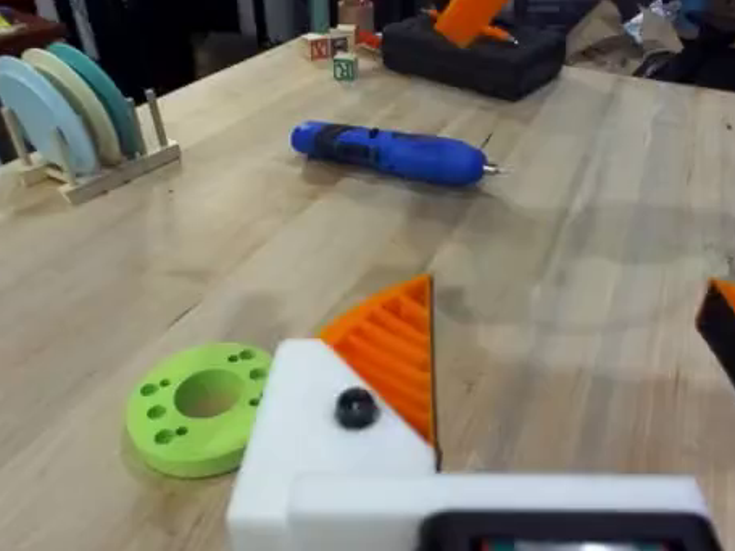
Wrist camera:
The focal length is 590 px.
- What does the blue screwdriver measure across? Reply in plain English.
- It's about 4.2 centimeters across.
- If you measured the blue screwdriver with a tape, what would you get along its longest side? Reply in plain English.
- Probably 21.7 centimeters.
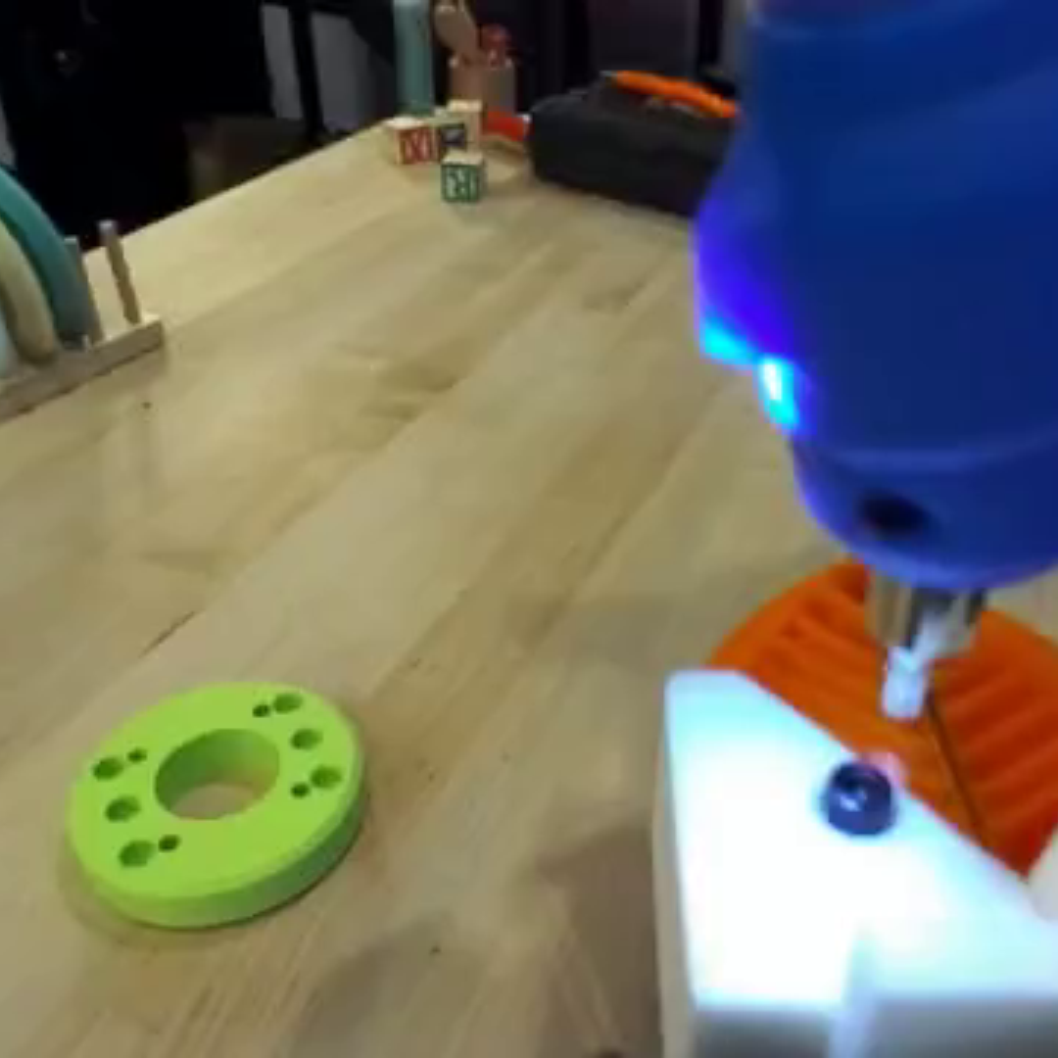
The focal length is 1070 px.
- What does the lime-green disc measure across? Reply in plain English.
- It's about 8.8 centimeters across.
